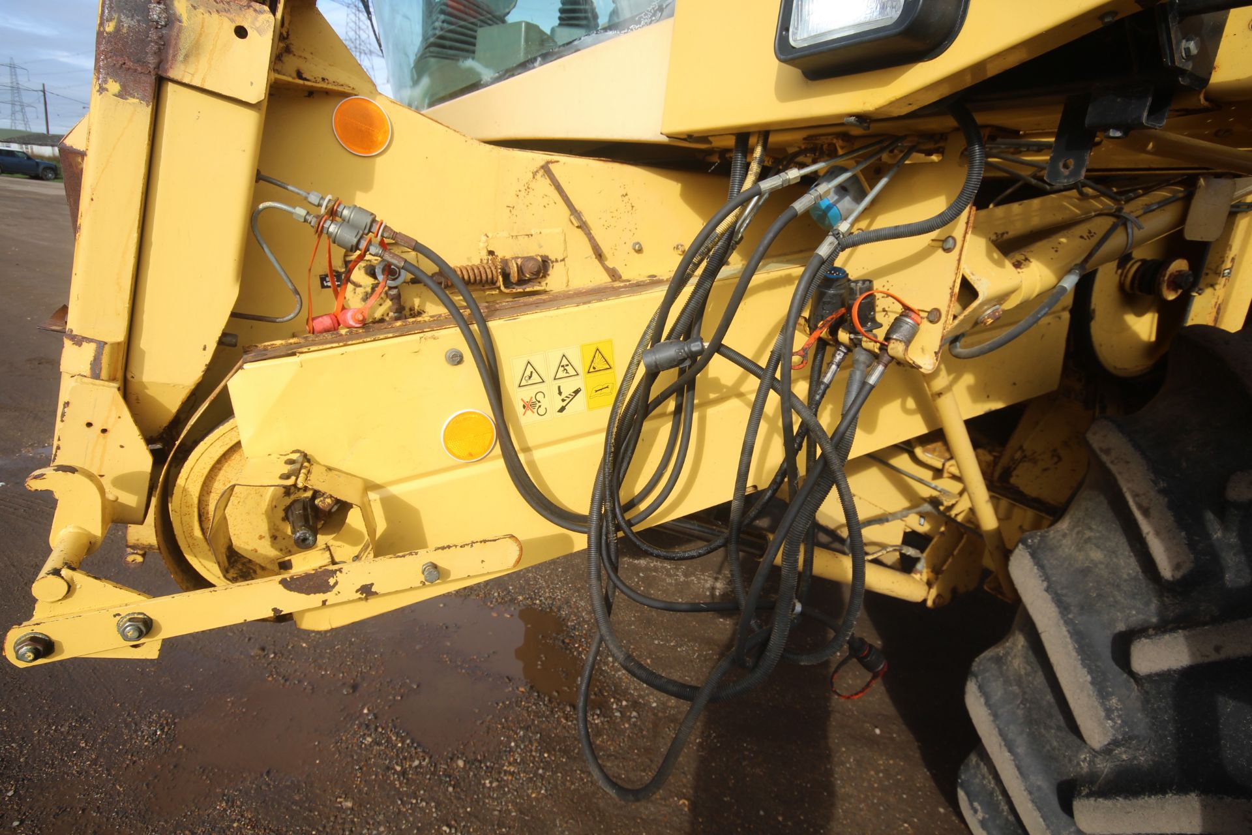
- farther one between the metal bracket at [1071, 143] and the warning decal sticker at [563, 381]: warning decal sticker
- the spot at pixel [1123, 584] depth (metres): 1.34
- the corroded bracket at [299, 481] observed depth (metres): 1.23
